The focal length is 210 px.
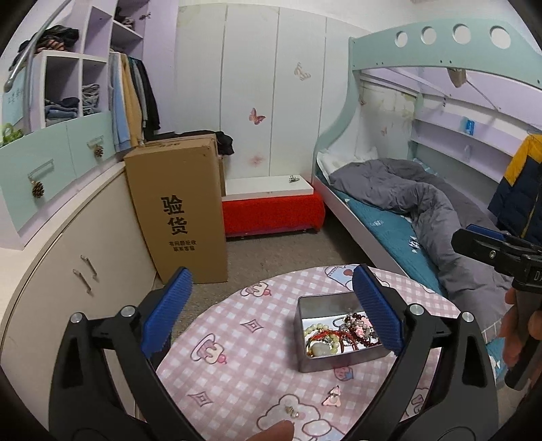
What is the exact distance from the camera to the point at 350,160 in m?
1.663

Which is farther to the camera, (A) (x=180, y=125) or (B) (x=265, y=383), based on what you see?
(A) (x=180, y=125)

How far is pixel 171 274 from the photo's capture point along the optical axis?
43.87 inches

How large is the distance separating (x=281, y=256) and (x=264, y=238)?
238mm

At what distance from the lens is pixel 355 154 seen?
1.757 metres

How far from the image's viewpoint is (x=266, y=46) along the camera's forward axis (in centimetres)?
119.6

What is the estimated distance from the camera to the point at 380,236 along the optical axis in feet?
3.155

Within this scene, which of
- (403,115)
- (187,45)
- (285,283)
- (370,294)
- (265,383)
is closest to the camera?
(370,294)

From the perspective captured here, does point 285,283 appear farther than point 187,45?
No

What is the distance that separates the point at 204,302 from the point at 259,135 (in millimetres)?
1230

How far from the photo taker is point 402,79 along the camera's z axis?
1413 mm

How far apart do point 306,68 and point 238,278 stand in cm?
158.9

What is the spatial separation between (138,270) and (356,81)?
2028 millimetres

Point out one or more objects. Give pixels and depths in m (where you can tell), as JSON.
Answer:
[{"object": "grey metal tin", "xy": [334, 361], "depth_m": 0.197}, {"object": "pink checked cloth", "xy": [237, 366], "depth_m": 0.223}, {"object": "red bench", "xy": [271, 210], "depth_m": 1.458}, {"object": "grey quilt", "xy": [423, 200], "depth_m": 0.950}, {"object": "pink hair clip", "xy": [333, 396]}, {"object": "small earring", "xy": [291, 411]}]

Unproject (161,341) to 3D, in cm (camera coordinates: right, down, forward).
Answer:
(-4.6, 5.5, 6.6)

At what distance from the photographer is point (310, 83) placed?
1.396 m

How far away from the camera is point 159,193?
87.2cm

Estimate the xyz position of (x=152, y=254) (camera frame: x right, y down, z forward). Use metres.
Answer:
(-0.679, 0.255, 1.024)
